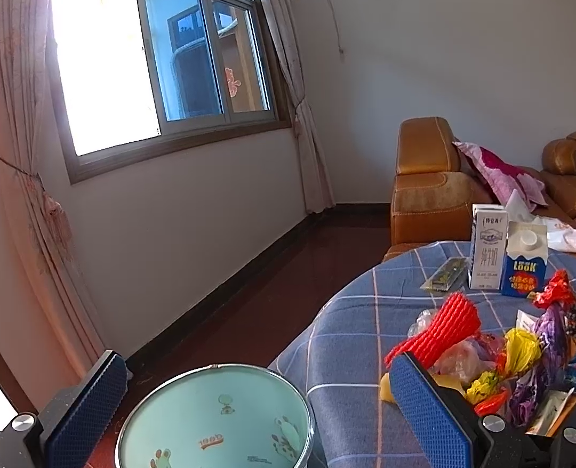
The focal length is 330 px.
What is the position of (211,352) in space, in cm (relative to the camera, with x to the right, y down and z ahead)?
(-34.6, 53.8, 140.8)

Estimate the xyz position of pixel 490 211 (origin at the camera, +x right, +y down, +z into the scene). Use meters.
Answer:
(0.305, -0.040, 0.428)

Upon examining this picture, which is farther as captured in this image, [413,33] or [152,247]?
[413,33]

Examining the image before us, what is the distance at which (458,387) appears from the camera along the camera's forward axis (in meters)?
0.267

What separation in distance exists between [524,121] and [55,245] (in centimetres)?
301.4

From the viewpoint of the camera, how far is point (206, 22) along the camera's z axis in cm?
171.6

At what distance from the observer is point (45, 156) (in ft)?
2.889

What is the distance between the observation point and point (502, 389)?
0.249 m

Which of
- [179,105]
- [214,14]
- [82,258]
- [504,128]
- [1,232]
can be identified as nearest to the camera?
[1,232]

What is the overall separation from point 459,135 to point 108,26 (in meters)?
2.478

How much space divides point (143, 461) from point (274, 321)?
1.310m

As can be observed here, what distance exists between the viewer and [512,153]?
2.155m

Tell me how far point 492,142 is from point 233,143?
200.6cm

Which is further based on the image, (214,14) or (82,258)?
(214,14)

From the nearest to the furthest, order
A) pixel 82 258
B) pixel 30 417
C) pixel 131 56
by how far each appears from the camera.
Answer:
pixel 30 417, pixel 82 258, pixel 131 56

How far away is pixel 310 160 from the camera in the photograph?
2.624 meters

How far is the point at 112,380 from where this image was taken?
0.294 ft

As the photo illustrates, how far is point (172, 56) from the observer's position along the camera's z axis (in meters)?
1.531

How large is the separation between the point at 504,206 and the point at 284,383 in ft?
4.626

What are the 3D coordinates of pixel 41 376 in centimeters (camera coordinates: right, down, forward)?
(-84.6, 47.7, 81.8)

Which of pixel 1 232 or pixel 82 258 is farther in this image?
pixel 82 258

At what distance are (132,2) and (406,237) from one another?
1.704 meters

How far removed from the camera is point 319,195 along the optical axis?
2.719m
